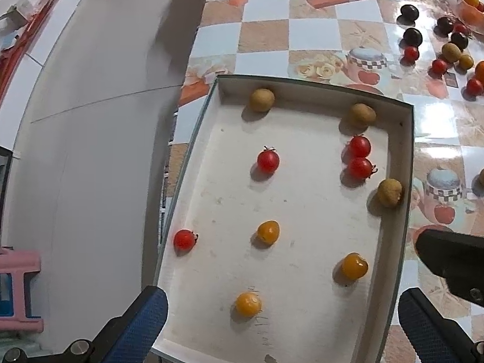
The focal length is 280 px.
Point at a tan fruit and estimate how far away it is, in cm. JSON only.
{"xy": [390, 190], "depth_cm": 23.9}
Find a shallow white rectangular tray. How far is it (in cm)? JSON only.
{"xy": [314, 341], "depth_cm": 23.9}
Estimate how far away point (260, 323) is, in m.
0.25
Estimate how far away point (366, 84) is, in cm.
29.2
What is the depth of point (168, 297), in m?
0.26
